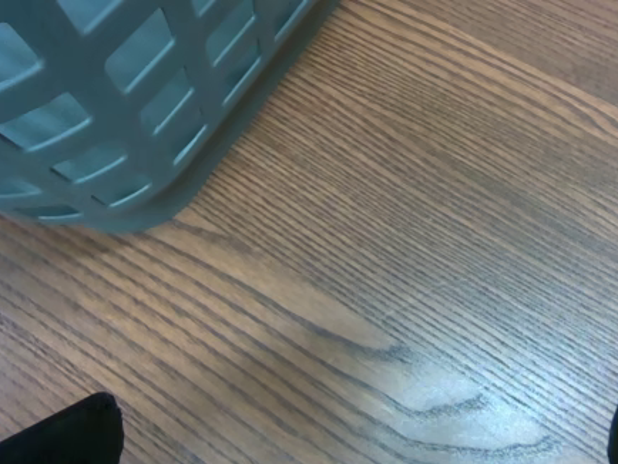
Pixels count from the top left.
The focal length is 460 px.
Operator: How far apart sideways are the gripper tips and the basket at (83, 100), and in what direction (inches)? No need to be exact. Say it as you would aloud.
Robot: Left: three inches
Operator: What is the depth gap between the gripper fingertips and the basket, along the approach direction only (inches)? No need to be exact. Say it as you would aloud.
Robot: Two inches
